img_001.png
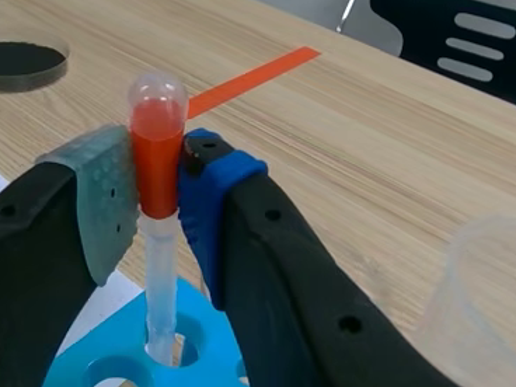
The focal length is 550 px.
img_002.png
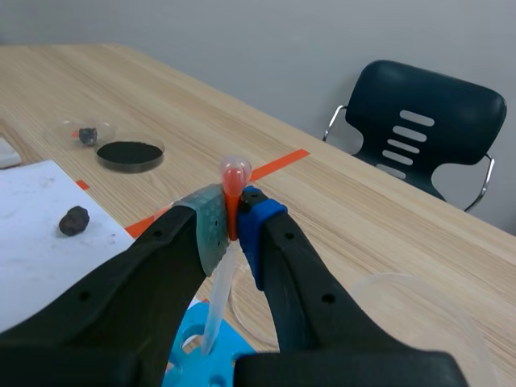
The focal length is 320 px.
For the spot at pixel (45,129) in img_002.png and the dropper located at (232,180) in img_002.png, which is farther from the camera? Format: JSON {"result": "spot at pixel (45,129) in img_002.png"}
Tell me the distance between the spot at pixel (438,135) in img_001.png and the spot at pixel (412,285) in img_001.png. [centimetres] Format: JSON {"result_cm": 17.6}
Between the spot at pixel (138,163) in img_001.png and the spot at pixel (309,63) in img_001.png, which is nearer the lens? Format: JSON {"result": "spot at pixel (138,163) in img_001.png"}
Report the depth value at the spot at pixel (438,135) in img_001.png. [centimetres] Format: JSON {"result_cm": 44.3}
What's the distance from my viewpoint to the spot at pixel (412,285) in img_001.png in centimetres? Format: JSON {"result_cm": 30.8}
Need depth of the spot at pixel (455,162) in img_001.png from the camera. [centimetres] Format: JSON {"result_cm": 41.7}
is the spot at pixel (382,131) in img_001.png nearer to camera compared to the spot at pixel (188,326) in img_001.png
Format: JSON {"result": false}
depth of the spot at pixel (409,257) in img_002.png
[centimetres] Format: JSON {"result_cm": 37.0}
